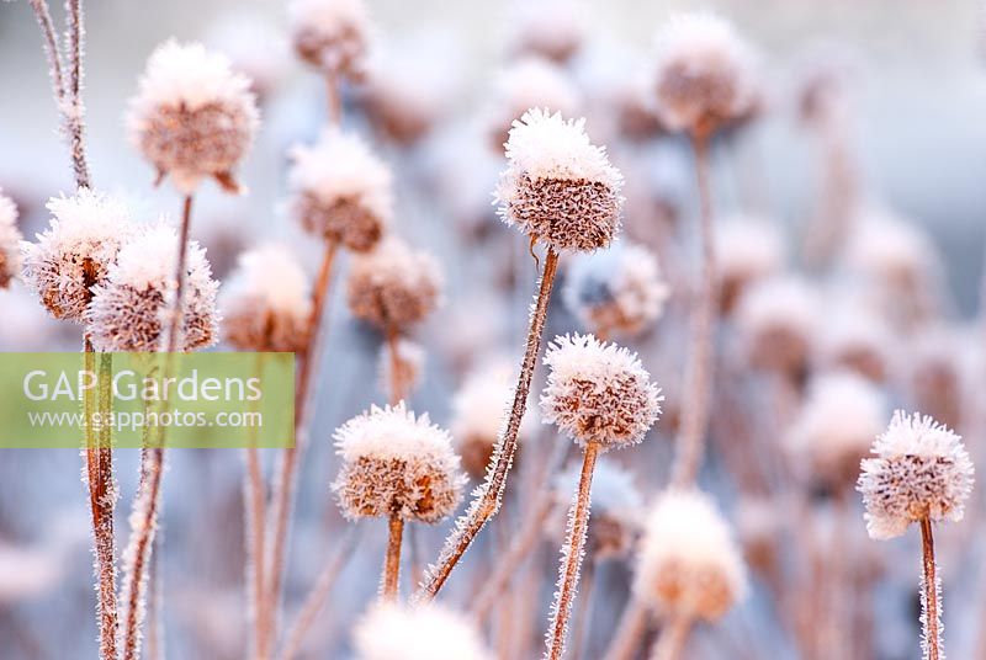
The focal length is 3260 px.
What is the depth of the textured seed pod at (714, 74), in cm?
70.5
